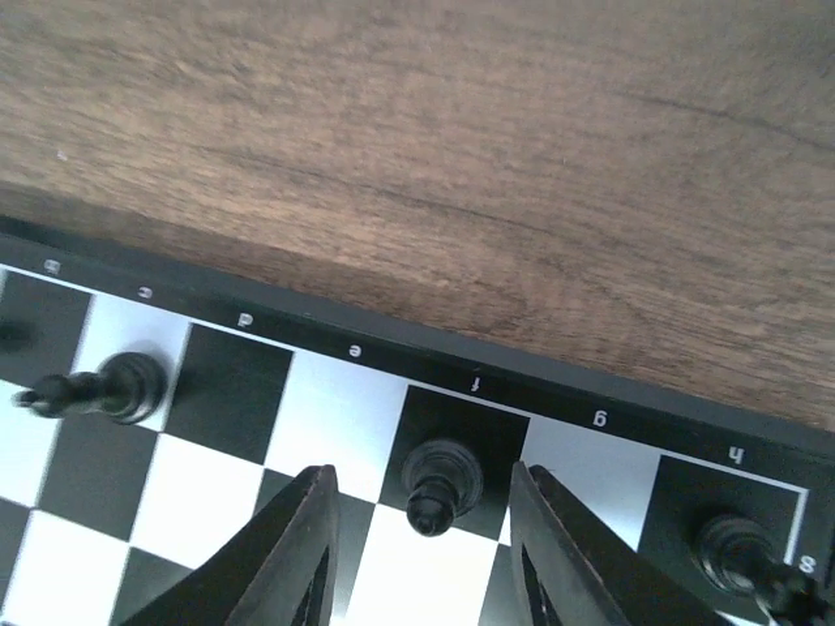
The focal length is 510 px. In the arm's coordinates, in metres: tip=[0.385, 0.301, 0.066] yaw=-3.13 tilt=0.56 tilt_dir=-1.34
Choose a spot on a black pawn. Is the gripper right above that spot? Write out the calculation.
Black pawn: pixel (441, 472)
Spot straight below the gripper: (425, 492)
Error right in the image ≈ 0.001 m
Error up in the image ≈ 0.000 m
Image right, in the arm's axes = (cos(yaw), sin(yaw)) = (cos(-3.13), sin(-3.13)) = (-1.000, -0.012)
Image up, in the arm's axes = (-sin(yaw), cos(yaw)) = (0.012, -1.000)
Move = error right · image right + error up · image up = 0.001 · (-1.000, -0.012) + 0.000 · (0.012, -1.000) = (-0.001, 0.000) m
Goal = tip + move = (0.385, 0.301) + (-0.001, 0.000) = (0.384, 0.301) m
Length of the move = √((-0.001)² + 0.000²) = 0.001 m
Lined up (within 0.02 m)? 0.001 < 0.02, so yes
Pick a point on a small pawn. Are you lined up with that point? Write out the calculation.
Small pawn: pixel (125, 390)
Spot straight below the gripper: (425, 492)
Error right in the image ≈ -0.080 m
Error up in the image ≈ 0.018 m
Image right, in the arm's axes = (cos(yaw), sin(yaw)) = (cos(-3.13), sin(-3.13)) = (-1.000, -0.012)
Image up, in the arm's axes = (-sin(yaw), cos(yaw)) = (0.012, -1.000)
Move = error right · image right + error up · image up = -0.080 · (-1.000, -0.012) + 0.018 · (0.012, -1.000) = (0.080, -0.017) m
Goal = tip + move = (0.385, 0.301) + (0.080, -0.017) = (0.465, 0.284) m
Length of the move = √(0.080² + (-0.017)²) = 0.082 m
Lined up (within 0.02 m)? 0.082 ≥ 0.02, so no
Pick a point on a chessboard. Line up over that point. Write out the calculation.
Chessboard: pixel (114, 509)
Spot straight below the gripper: (425, 492)
Error right in the image ≈ -0.091 m
Error up in the image ≈ -0.015 m
Image right, in the arm's axes = (cos(yaw), sin(yaw)) = (cos(-3.13), sin(-3.13)) = (-1.000, -0.012)
Image up, in the arm's axes = (-sin(yaw), cos(yaw)) = (0.012, -1.000)
Move = error right · image right + error up · image up = -0.091 · (-1.000, -0.012) + (-0.015) · (0.012, -1.000) = (0.091, 0.016) m
Goal = tip + move = (0.385, 0.301) + (0.091, 0.016) = (0.476, 0.317) m
Length of the move = √(0.091² + 0.016²) = 0.092 m
Lined up to begin with (within 0.02 m)? 0.092 ≥ 0.02, so no
